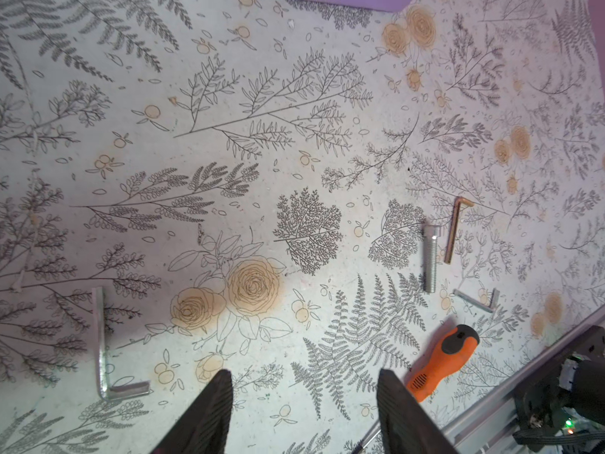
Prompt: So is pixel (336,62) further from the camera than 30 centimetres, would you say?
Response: No.

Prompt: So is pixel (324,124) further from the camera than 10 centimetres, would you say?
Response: Yes.

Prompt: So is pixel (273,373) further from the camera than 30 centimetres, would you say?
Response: No.

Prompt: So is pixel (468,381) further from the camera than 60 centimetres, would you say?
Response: No.

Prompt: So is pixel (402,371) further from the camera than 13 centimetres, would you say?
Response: Yes.

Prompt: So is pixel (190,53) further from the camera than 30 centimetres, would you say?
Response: No.

